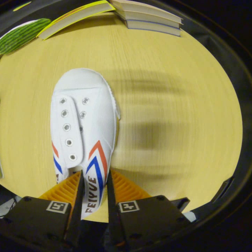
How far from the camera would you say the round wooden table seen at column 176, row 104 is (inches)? Approximately 6.4 inches.
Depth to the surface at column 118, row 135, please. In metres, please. Maybe 0.153 metres.
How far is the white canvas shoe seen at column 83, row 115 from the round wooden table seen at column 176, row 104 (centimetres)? Roughly 13.6 centimetres.
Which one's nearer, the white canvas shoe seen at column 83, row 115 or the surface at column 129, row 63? The white canvas shoe seen at column 83, row 115 is the nearer one.
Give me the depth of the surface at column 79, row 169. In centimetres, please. It's 12.1 centimetres away.
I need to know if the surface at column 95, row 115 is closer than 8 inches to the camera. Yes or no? yes
